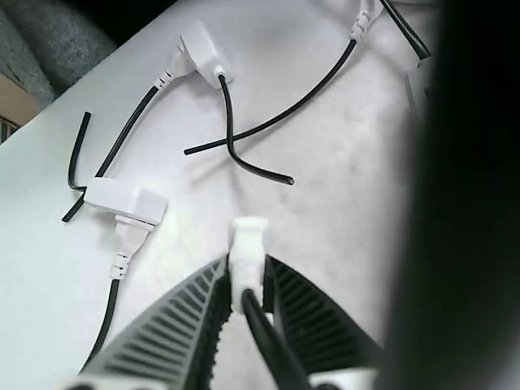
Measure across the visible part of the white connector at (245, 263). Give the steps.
Real size ~ 1.2 cm
Edges: (228, 263), (264, 265)
Apparent size = sqrt((264 - 228)**2 + (265 - 263)**2) = 36 px
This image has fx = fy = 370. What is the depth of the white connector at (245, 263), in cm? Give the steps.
Depth = focal length * real size / apparent size = 370 * 1.2 / 36 = 12.3 cm
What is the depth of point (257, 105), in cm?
23.4
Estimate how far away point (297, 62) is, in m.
0.234
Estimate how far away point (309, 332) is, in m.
0.094
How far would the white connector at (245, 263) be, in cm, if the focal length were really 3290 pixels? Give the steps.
Depth = focal length * real size / apparent size = 3290 * 1.2 / 36 = 109.7 cm
